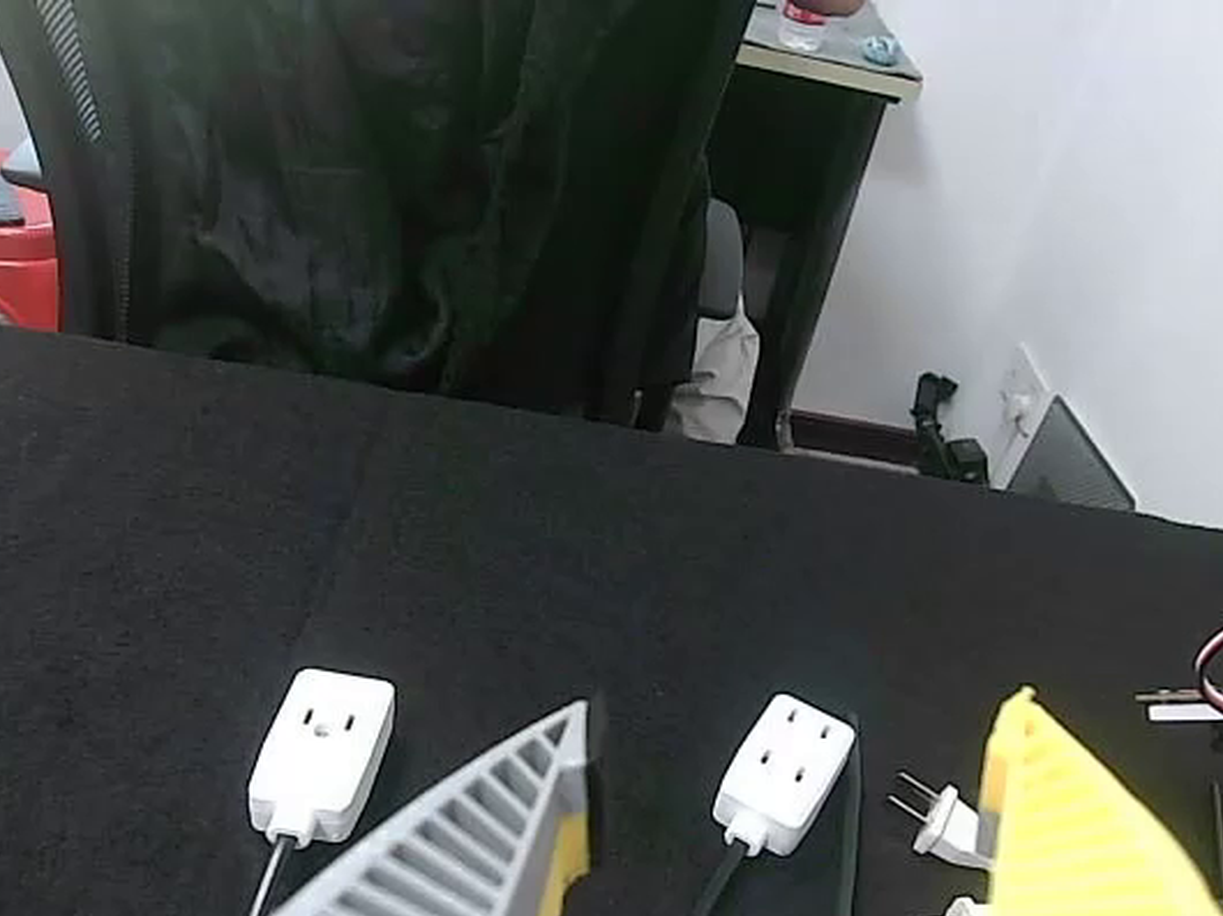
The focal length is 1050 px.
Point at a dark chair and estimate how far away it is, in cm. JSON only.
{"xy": [384, 185], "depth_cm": 56.1}
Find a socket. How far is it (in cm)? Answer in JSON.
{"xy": [785, 769], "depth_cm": 32.0}
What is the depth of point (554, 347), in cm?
67.3
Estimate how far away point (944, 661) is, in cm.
40.7
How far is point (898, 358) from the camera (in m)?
1.537
